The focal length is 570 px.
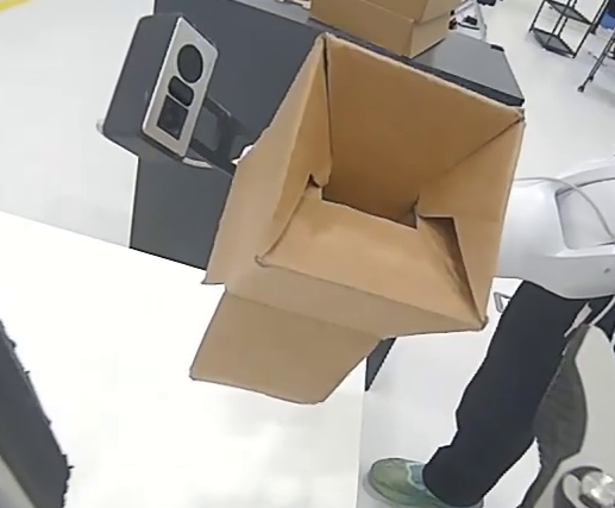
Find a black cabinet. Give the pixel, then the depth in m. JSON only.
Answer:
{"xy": [270, 48], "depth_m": 1.113}

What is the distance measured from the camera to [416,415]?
1611 millimetres

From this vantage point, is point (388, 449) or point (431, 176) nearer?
point (431, 176)

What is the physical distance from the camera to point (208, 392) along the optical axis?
2.082 feet

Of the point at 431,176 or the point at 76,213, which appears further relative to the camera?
the point at 76,213

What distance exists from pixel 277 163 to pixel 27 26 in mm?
3265

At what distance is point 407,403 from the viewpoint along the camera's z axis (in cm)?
163.9

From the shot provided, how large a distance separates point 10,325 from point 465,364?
1507mm

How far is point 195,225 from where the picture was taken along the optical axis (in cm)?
133.3

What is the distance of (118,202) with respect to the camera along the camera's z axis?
1.986 m

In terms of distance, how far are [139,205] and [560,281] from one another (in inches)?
42.13

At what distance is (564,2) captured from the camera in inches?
221.08

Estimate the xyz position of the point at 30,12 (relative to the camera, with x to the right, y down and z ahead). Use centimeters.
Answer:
(-147.9, -129.0, 305.8)

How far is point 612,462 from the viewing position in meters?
0.088

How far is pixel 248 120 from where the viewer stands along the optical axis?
1.188 m

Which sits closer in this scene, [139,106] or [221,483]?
[139,106]

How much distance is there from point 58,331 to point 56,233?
0.601 feet

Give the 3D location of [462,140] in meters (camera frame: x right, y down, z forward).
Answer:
(0.055, -0.040, 0.209)
